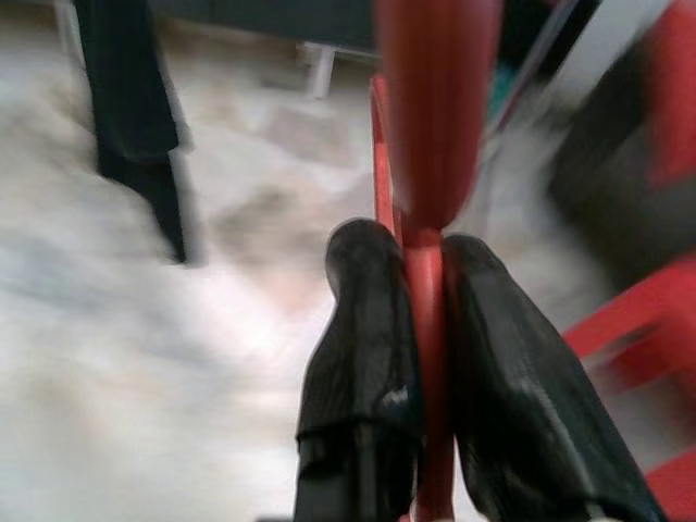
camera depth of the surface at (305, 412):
64 millimeters.
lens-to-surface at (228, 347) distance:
828 millimeters.
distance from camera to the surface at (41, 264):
834 millimeters.
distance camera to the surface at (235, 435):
748 millimeters.
